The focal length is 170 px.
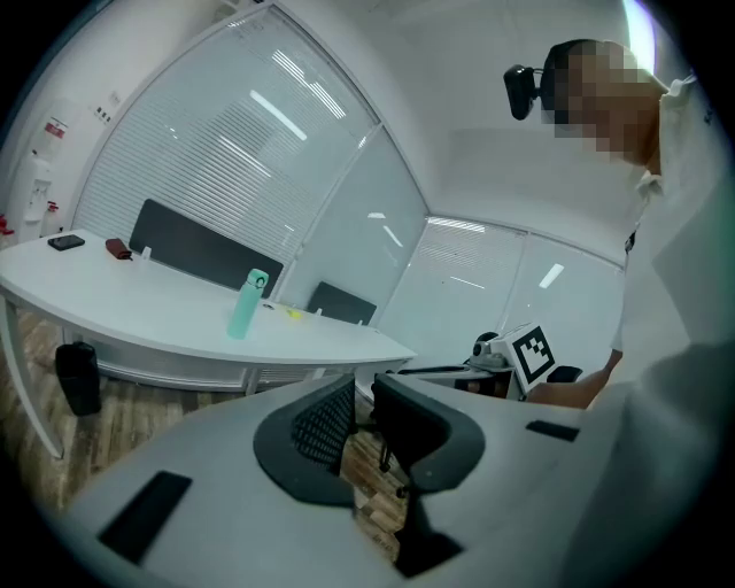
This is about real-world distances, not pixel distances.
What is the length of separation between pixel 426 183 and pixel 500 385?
7.308 feet

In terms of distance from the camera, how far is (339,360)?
0.745 metres

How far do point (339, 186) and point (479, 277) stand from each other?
1.524 m

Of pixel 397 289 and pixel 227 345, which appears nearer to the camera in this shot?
pixel 227 345

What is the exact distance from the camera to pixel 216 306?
1.844 feet

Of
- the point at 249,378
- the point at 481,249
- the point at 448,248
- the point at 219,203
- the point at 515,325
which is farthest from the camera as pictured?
the point at 448,248

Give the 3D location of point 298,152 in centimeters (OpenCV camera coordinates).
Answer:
(-40.6, -81.8, 81.2)

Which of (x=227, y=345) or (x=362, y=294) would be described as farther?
(x=362, y=294)

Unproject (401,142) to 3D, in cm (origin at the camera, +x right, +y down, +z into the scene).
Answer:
(31.9, -140.5, 132.2)

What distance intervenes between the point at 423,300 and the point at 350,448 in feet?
5.013

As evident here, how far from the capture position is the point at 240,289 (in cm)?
83.4

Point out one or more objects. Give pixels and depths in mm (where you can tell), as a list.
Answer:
- dark bin (76,378)
- cup (244,304): 462 mm

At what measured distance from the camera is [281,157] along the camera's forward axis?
0.765m

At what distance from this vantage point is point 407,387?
9.0 cm

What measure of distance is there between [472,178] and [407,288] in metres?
1.759

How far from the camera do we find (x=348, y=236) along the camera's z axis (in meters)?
1.299

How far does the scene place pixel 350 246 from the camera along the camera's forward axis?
1.347 meters

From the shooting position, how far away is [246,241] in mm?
805
